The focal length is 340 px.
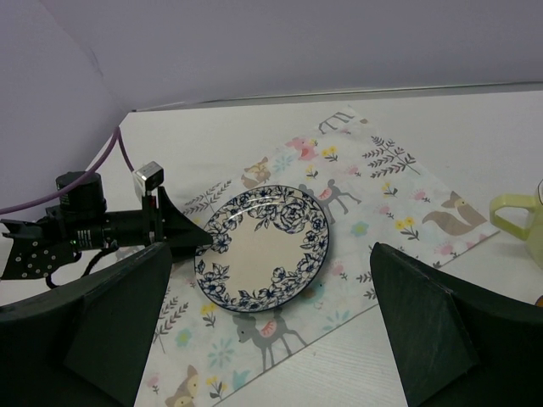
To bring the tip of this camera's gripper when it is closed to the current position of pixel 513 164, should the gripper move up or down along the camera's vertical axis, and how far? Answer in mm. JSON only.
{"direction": "up", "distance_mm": 73}

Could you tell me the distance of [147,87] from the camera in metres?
0.90

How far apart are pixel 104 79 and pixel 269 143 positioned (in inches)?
22.35

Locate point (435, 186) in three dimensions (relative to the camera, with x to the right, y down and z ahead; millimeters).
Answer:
(242, -23, 482)

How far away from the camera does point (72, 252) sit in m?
0.45

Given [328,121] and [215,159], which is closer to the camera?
[328,121]

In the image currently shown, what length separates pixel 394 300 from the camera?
11.8 cm

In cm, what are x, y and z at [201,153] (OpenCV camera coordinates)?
(-14.4, -10.6, 72.1)

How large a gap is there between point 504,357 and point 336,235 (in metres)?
0.43

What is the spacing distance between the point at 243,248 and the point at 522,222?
0.38 m

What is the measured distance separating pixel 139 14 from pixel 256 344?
0.70 metres

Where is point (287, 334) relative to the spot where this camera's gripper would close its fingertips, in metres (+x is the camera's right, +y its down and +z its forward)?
(0.024, 0.150, 0.280)

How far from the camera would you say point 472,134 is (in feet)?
1.69

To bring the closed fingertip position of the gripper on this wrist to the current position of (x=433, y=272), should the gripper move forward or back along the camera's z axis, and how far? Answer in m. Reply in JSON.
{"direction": "back", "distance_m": 0.047}

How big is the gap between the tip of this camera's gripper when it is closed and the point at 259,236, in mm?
386

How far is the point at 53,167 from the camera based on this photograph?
82.6 cm

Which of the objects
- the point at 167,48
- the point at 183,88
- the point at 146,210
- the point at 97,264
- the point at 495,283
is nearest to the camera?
the point at 495,283

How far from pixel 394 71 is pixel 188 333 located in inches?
22.83

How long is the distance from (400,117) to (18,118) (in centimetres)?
81.3

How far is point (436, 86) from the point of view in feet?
2.01

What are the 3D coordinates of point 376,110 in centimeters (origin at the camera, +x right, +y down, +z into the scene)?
(19.9, -16.9, 61.6)

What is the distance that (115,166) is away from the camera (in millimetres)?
811

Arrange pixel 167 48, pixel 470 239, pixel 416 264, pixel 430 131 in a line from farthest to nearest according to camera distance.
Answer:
pixel 167 48 > pixel 430 131 > pixel 470 239 > pixel 416 264

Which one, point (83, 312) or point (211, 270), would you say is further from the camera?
point (211, 270)

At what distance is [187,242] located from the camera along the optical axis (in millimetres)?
512

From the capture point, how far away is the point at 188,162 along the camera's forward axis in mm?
718
